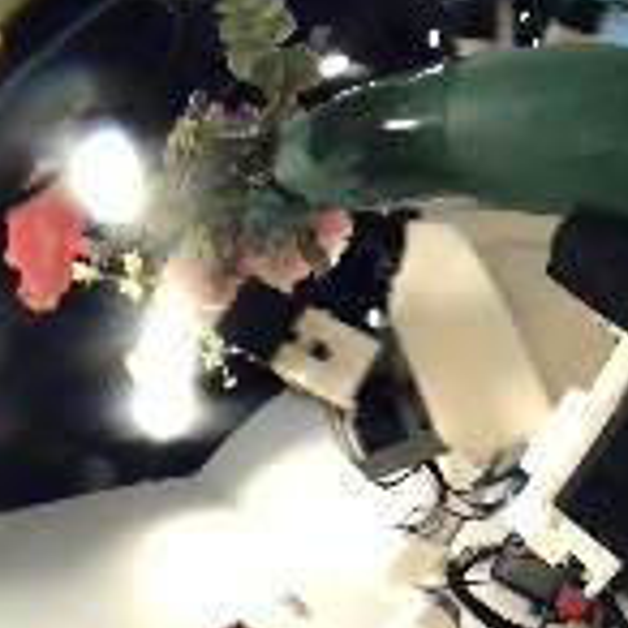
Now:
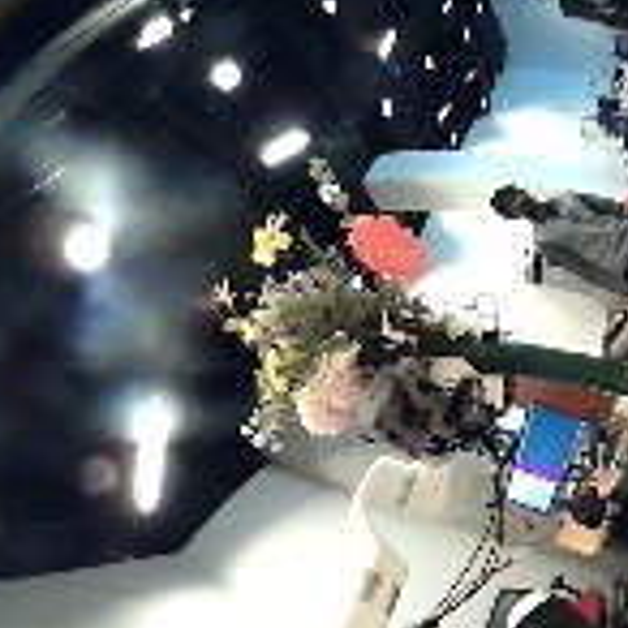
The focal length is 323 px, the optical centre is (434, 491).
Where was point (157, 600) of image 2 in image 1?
[169, 523]
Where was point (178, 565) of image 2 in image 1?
[190, 488]
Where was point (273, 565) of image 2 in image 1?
[286, 490]
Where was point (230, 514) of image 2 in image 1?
[244, 437]
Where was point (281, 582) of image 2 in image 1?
[294, 507]
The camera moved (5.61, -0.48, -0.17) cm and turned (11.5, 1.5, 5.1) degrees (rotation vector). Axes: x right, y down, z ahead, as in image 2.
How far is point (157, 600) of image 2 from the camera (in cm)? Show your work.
Same point in image 1: (169, 523)
Lens distortion: too large to triangulate
Depth ≈ 177.1 cm
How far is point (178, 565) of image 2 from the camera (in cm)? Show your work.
Same point in image 1: (190, 488)
Lens distortion: too large to triangulate
Depth ≈ 213.1 cm
